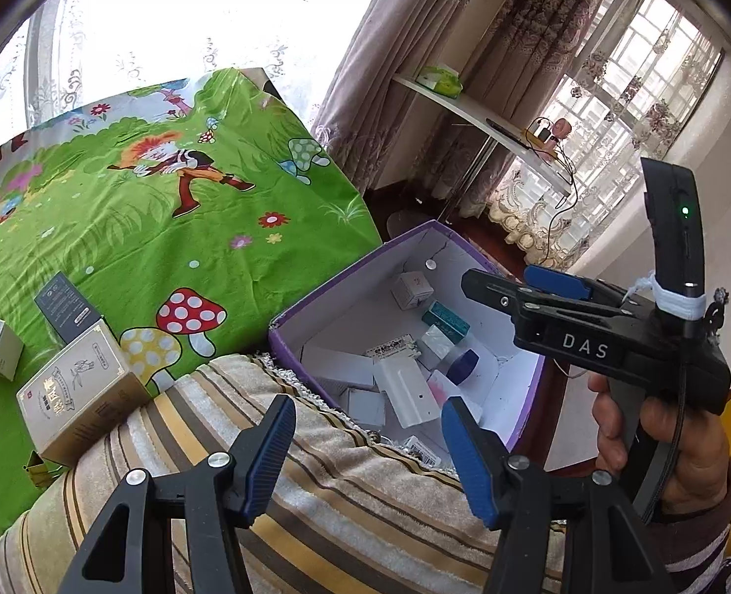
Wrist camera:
**How far away does the striped cushion at (372,523) sit from the point where this was shot?
A. 10.3 centimeters
B. 7.1 centimeters**
A.

**How far away does the green cartoon sheet at (175,236) sit from the point where this was shot?
A. 27.2 centimeters
B. 14.0 centimeters
C. 7.3 centimeters
D. 3.8 centimeters**
A.

**How far away does the point at (319,271) sit from the point where this was shot?
A. 128.3 centimeters
B. 62.8 centimeters
C. 30.7 centimeters**
C.

**How far away does the point at (499,451) sit from the point where this was shot?
A. 1.7 centimeters
B. 16.4 centimeters
C. 3.6 centimeters
D. 7.7 centimeters**
D.

**How far away does the point at (536,163) sit from the point where this was shot?
A. 117.2 centimeters
B. 188.6 centimeters
C. 72.8 centimeters**
C.

